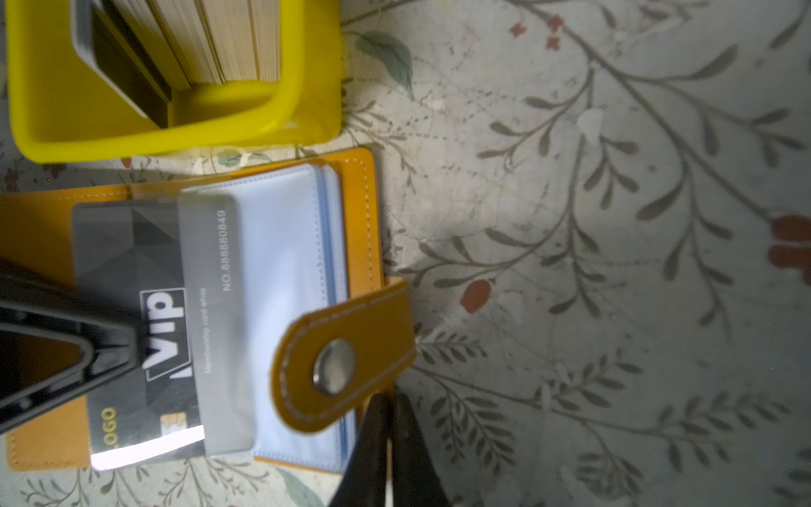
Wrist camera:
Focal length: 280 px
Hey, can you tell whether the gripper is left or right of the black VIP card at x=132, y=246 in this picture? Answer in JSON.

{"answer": "right"}

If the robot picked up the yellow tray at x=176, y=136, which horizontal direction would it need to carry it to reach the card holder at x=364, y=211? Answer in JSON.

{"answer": "right"}

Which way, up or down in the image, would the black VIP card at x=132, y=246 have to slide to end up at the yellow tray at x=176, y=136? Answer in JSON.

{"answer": "up"}

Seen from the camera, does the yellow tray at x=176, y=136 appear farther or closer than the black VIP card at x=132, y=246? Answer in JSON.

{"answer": "closer"}

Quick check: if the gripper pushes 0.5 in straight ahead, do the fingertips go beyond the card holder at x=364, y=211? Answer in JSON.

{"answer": false}

